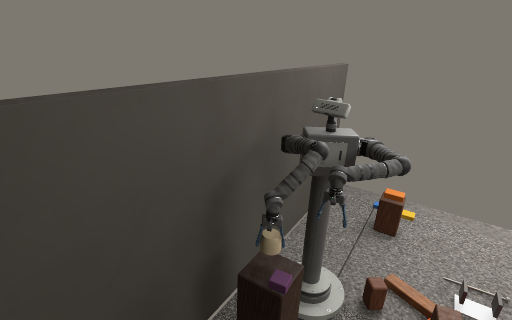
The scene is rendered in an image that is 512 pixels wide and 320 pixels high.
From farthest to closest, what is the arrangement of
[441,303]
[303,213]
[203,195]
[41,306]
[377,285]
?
[303,213], [441,303], [377,285], [203,195], [41,306]

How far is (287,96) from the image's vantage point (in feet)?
7.35

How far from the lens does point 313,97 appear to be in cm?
269.5

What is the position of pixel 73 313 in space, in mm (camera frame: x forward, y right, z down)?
(1127, -708, 595)

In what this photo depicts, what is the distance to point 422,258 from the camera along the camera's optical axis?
2.68 meters

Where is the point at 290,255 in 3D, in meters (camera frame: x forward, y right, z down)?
(2.650, 0.315, 0.871)

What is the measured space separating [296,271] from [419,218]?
2453 millimetres

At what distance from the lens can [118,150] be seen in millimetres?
1128

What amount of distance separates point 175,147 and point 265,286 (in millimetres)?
793

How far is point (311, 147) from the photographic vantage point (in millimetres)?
1416

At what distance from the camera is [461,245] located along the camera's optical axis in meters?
2.88

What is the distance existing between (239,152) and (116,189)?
33.25 inches

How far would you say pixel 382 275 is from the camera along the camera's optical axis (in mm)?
2460

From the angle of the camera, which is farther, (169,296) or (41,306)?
(169,296)

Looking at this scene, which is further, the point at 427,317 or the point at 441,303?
the point at 441,303

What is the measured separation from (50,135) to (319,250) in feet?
5.67

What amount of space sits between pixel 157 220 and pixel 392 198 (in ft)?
7.79

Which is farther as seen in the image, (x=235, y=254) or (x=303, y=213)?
(x=303, y=213)

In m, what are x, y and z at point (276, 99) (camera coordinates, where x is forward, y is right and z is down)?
(2.104, 0.148, -0.438)

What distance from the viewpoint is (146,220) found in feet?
4.37

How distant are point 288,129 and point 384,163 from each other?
110.3cm

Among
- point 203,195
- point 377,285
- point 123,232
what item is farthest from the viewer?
point 377,285

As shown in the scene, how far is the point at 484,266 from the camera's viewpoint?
261.0 centimetres
